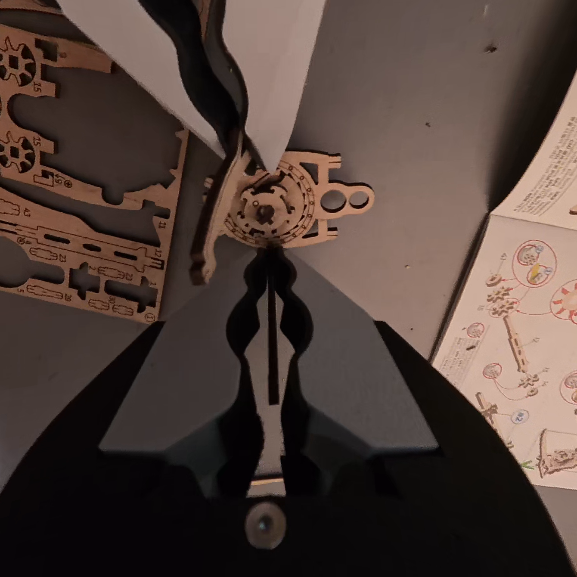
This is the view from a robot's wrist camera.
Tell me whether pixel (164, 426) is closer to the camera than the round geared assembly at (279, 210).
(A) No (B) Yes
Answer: B
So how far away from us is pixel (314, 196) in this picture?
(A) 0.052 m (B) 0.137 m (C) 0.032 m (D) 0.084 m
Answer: B
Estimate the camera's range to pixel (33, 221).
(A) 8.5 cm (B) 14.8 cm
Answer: B
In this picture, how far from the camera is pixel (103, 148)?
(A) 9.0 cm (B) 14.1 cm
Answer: B
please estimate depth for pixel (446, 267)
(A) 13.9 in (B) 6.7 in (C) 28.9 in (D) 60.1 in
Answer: B
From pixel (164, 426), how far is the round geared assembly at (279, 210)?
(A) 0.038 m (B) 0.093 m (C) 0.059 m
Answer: B
